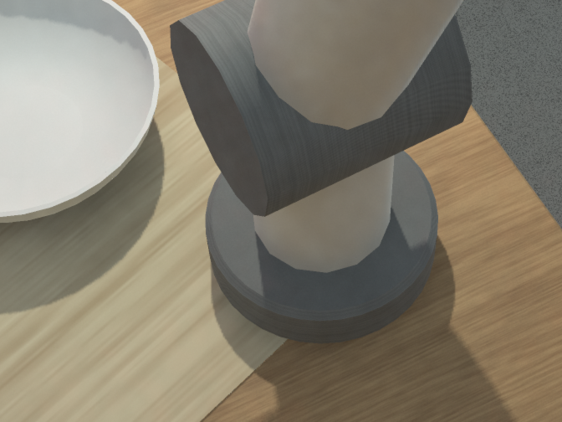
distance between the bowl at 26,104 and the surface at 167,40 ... 3.9 inches
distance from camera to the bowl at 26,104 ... 30.1 inches
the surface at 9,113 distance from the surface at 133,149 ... 4.3 inches
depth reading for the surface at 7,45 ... 30.6 inches
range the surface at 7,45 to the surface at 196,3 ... 4.9 inches
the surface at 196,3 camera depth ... 31.9 inches
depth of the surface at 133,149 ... 27.4 inches
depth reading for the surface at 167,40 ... 31.3 inches
